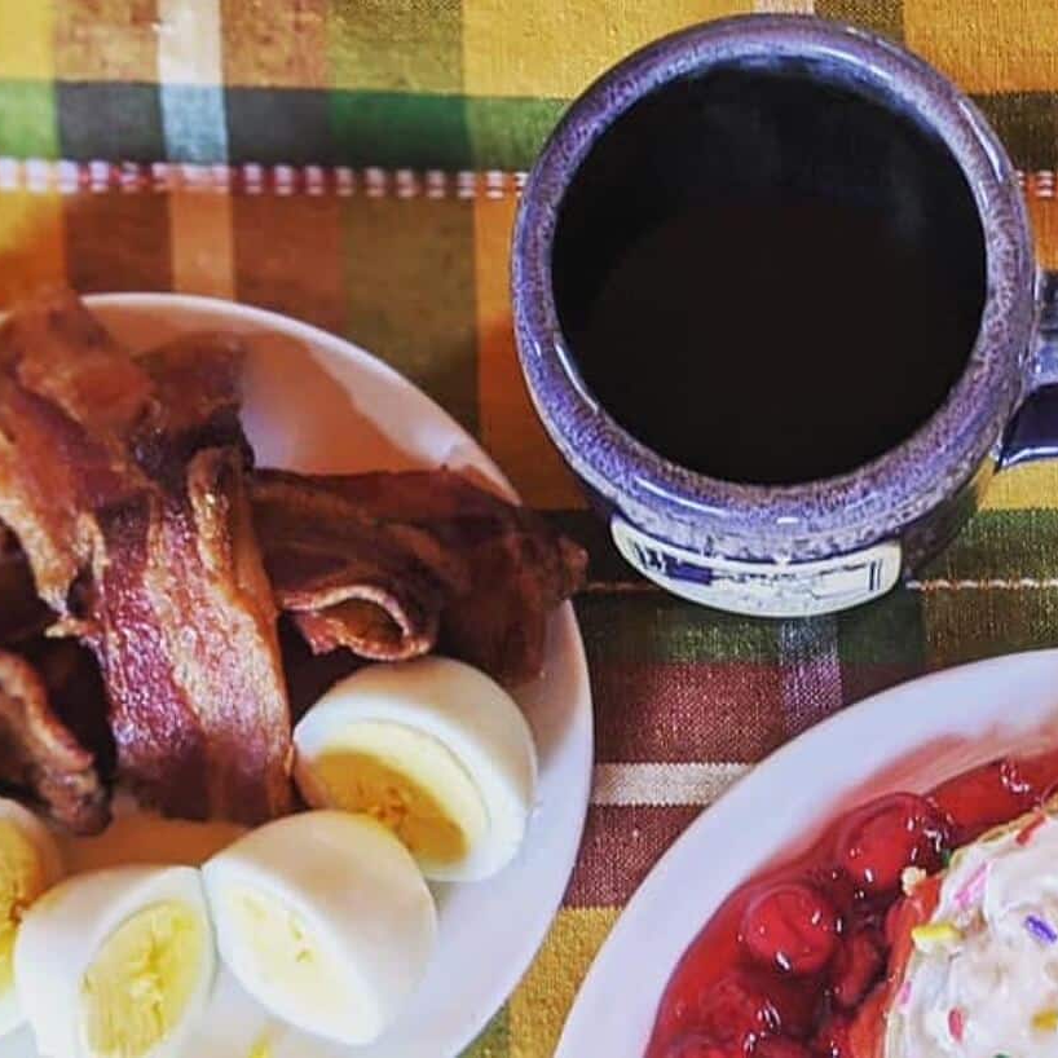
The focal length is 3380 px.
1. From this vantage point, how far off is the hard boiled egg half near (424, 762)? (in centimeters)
approximately 66.9 cm
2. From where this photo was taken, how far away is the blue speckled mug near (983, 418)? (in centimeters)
approximately 60.4 cm
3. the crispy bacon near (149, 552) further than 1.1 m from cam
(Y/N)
N
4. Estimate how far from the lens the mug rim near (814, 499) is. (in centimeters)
approximately 60.0 cm
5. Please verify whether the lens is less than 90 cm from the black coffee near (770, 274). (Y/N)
Y
